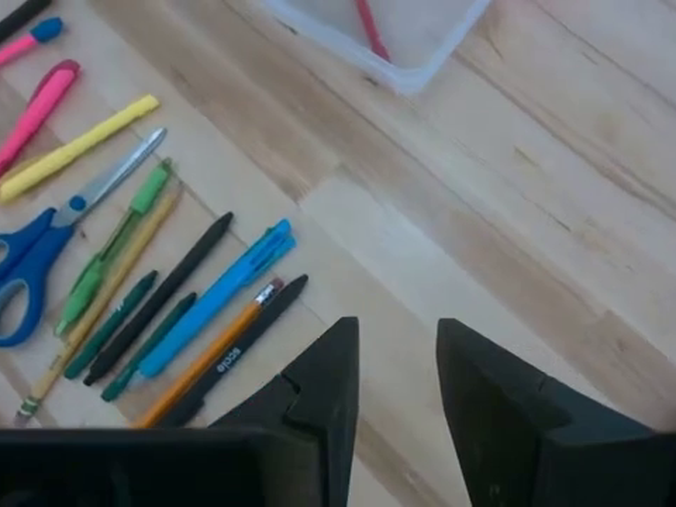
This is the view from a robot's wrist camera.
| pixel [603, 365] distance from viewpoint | 27.4 cm |
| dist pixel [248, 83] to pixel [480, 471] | 32.5 cm |
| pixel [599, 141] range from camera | 30.5 cm |
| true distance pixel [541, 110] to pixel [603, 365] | 17.5 cm |
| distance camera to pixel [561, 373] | 27.5 cm |
